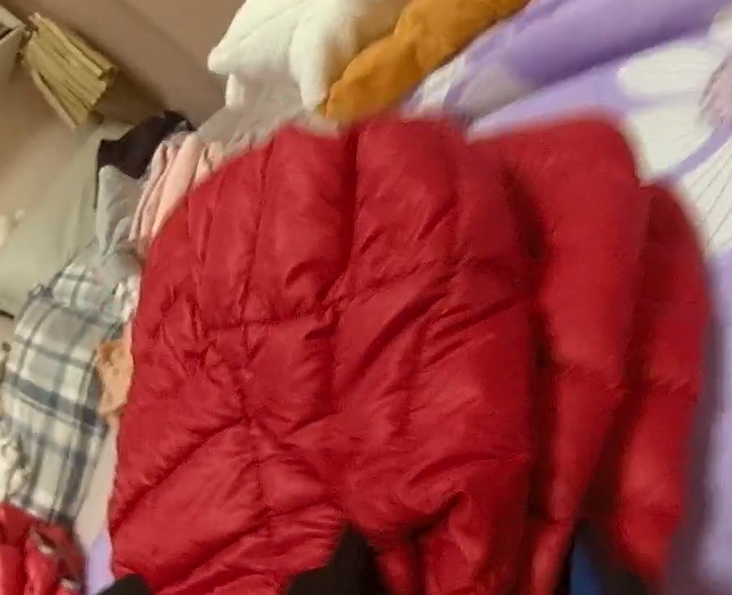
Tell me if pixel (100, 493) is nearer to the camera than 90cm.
Yes

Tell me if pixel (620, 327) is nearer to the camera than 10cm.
No

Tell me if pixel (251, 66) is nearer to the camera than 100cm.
Yes

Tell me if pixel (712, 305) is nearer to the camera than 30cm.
Yes

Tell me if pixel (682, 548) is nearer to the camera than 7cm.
No

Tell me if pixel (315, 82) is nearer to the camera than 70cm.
Yes

